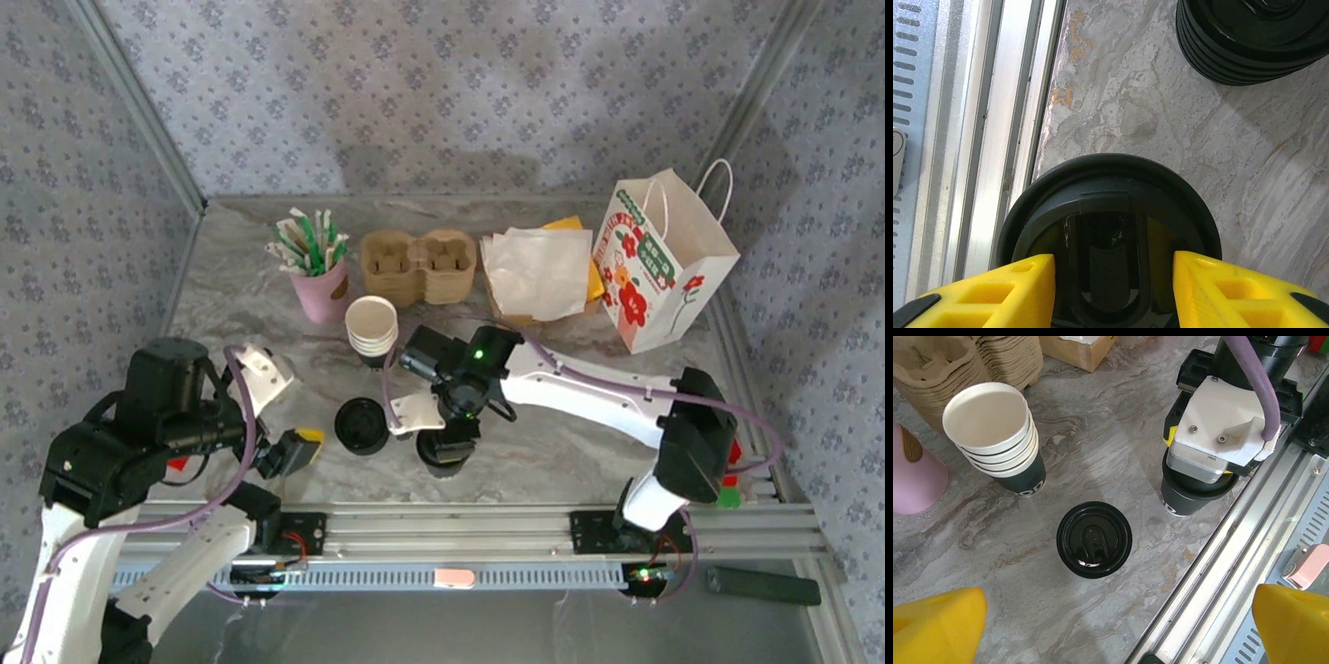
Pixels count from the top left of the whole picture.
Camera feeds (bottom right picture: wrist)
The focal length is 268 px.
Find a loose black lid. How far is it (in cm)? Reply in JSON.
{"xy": [1095, 540], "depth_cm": 33.1}
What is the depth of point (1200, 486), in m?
0.29
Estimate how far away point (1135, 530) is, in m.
0.40
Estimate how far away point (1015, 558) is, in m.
0.38
